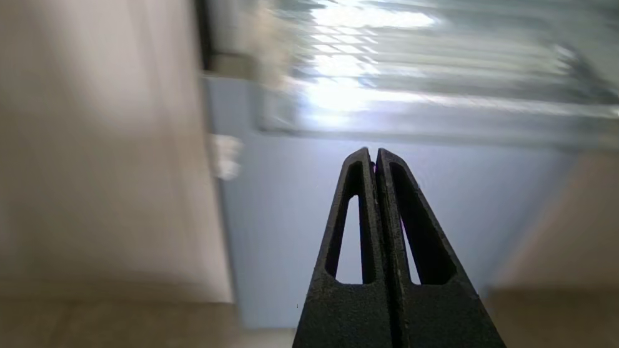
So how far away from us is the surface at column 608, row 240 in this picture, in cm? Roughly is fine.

It's roughly 98 centimetres from the lens.

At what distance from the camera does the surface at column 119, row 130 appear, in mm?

About 718 millimetres from the camera.

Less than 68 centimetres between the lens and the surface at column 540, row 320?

Nope

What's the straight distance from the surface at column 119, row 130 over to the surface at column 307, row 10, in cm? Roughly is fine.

39 centimetres

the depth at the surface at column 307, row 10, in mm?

About 570 millimetres from the camera.

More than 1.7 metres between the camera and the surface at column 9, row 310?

Nope

